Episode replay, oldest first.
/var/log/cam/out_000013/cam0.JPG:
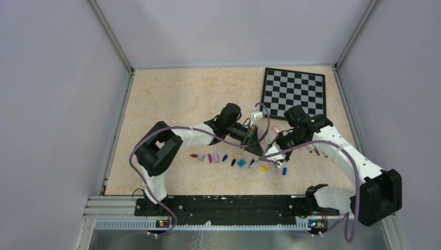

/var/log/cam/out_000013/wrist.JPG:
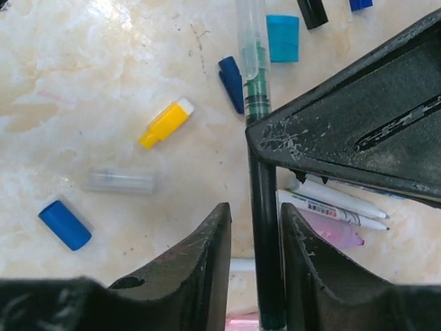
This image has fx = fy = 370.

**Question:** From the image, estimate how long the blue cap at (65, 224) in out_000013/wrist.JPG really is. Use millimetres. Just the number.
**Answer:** 33

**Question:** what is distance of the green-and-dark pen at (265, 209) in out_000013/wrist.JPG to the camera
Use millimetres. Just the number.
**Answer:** 130

